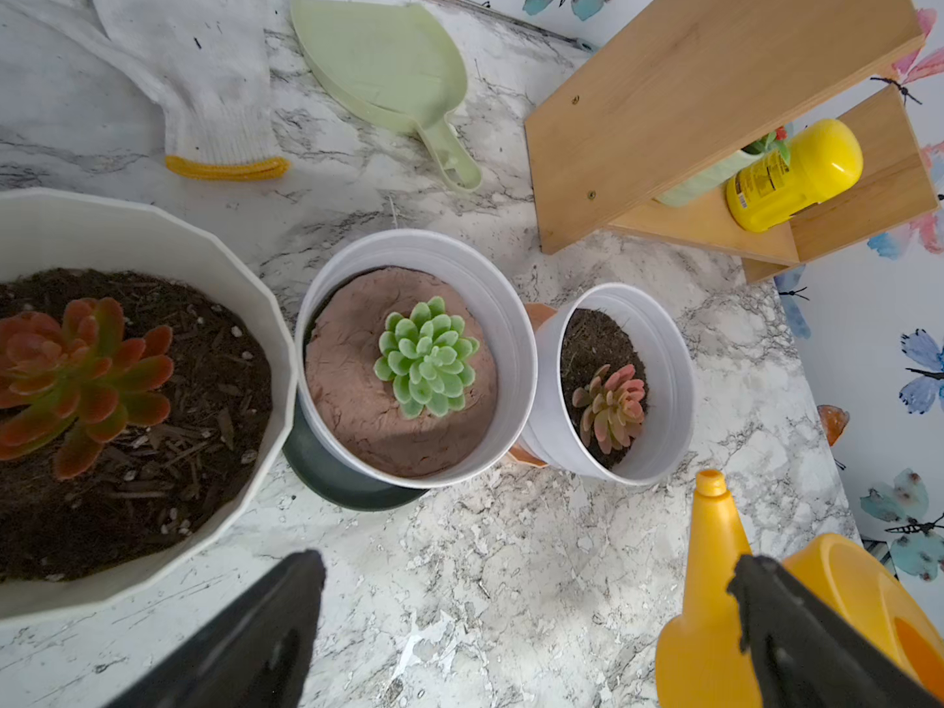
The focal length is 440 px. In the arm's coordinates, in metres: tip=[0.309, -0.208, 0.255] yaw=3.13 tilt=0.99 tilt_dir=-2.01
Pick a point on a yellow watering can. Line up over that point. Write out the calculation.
Yellow watering can: pixel (705, 580)
Going straight down, the gripper lands at: (326, 540)
Error right in the image ≈ 0.162 m
Error up in the image ≈ -0.017 m
Image right, in the arm's axes = (cos(yaw), sin(yaw)) = (cos(3.13), sin(3.13)) = (-1.000, 0.012)
Image up, in the arm's axes = (-sin(yaw), cos(yaw)) = (-0.012, -1.000)
Move = error right × image right + error up × image up = 0.162 × (-1.000, 0.012) + (-0.017) × (-0.012, -1.000) = (-0.162, 0.019) m
Target = tip + move = (0.309, -0.208) + (-0.162, 0.019) = (0.147, -0.189) m
Length of the move = √((-0.162)² + 0.019²) = 0.163 m
Lined up before moving (within 0.02 m)? 0.163 ≥ 0.02, so no
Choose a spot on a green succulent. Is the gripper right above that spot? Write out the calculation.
Green succulent: pixel (427, 356)
Going straight down, the gripper lands at: (326, 540)
Error right in the image ≈ 0.016 m
Error up in the image ≈ 0.085 m
Image right, in the arm's axes = (cos(yaw), sin(yaw)) = (cos(3.13), sin(3.13)) = (-1.000, 0.012)
Image up, in the arm's axes = (-sin(yaw), cos(yaw)) = (-0.012, -1.000)
Move = error right × image right + error up × image up = 0.016 × (-1.000, 0.012) + 0.085 × (-0.012, -1.000) = (-0.017, -0.085) m
Target = tip + move = (0.309, -0.208) + (-0.017, -0.085) = (0.292, -0.293) m
Length of the move = √((-0.017)² + (-0.085)²) = 0.087 m
Lined up (within 0.02 m)? 0.087 ≥ 0.02, so no
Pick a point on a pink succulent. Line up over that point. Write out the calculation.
Pink succulent: pixel (609, 407)
Going straight down, the gripper lands at: (326, 540)
Error right in the image ≈ 0.156 m
Error up in the image ≈ 0.080 m
Image right, in the arm's axes = (cos(yaw), sin(yaw)) = (cos(3.13), sin(3.13)) = (-1.000, 0.012)
Image up, in the arm's axes = (-sin(yaw), cos(yaw)) = (-0.012, -1.000)
Move = error right × image right + error up × image up = 0.156 × (-1.000, 0.012) + 0.080 × (-0.012, -1.000) = (-0.157, -0.078) m
Target = tip + move = (0.309, -0.208) + (-0.157, -0.078) = (0.152, -0.286) m
Length of the move = √((-0.157)² + (-0.078)²) = 0.175 m
Lined up before moving (within 0.02 m)? 0.175 ≥ 0.02, so no
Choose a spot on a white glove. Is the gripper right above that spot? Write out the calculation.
White glove: pixel (166, 32)
Going straight down, the gripper lands at: (326, 540)
Error right in the image ≈ -0.157 m
Error up in the image ≈ 0.301 m
Image right, in the arm's axes = (cos(yaw), sin(yaw)) = (cos(3.13), sin(3.13)) = (-1.000, 0.012)
Image up, in the arm's axes = (-sin(yaw), cos(yaw)) = (-0.012, -1.000)
Move = error right × image right + error up × image up = -0.157 × (-1.000, 0.012) + 0.301 × (-0.012, -1.000) = (0.153, -0.303) m
Target = tip + move = (0.309, -0.208) + (0.153, -0.303) = (0.462, -0.511) m
Length of the move = √(0.153² + (-0.303)²) = 0.339 m
Lined up (within 0.02 m)? 0.339 ≥ 0.02, so no
